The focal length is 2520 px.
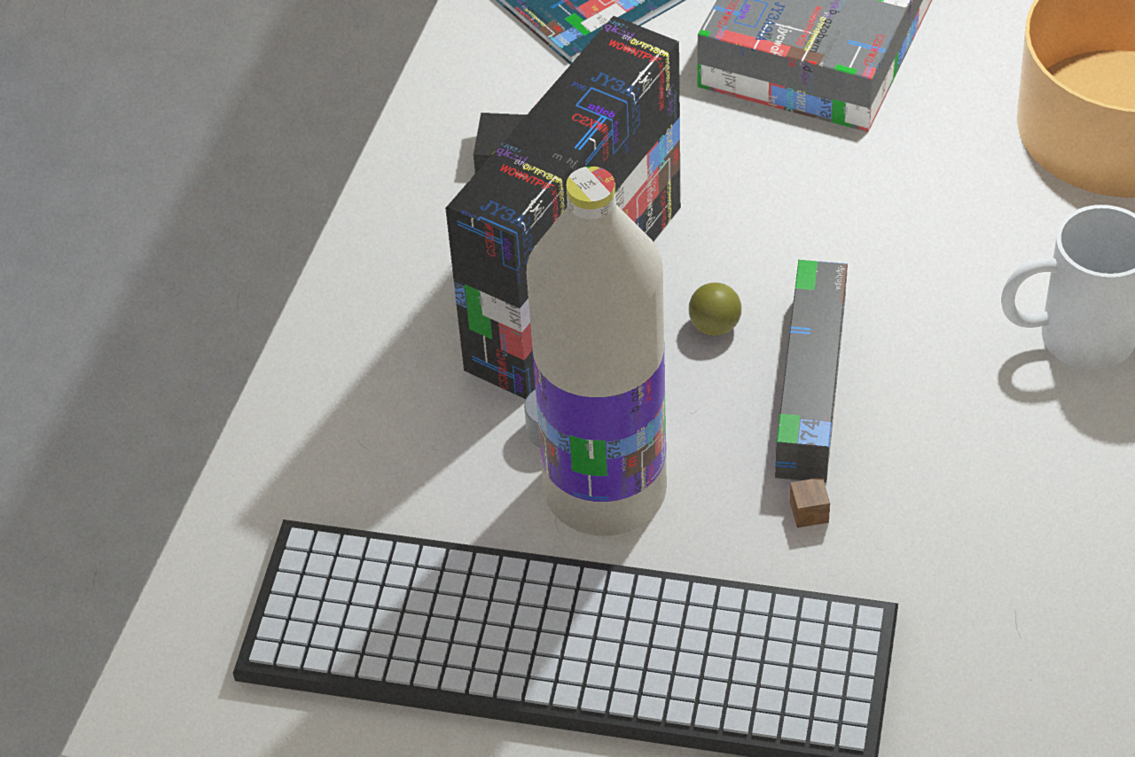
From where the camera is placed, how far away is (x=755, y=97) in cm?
203.4

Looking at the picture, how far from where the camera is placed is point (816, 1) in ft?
6.65

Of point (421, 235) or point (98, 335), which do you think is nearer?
point (421, 235)

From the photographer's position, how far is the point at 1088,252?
6.063 ft

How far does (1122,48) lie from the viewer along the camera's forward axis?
6.737 feet

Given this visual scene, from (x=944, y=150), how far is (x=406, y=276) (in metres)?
0.44

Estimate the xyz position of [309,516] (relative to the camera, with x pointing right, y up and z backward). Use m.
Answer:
(-0.184, -0.098, -1.794)

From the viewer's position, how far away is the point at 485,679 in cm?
168.1

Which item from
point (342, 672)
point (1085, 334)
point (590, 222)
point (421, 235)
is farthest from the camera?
point (421, 235)

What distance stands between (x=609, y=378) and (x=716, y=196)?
0.38 meters

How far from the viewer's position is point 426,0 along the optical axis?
3.20m

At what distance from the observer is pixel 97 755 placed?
1.68m

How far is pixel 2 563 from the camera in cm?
266.3

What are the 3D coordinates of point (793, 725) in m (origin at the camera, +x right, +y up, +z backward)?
(0.148, -0.227, -1.648)

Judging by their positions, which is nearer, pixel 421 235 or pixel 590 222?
pixel 590 222

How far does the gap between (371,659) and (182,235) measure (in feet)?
4.42

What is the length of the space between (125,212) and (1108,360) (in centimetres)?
147.5
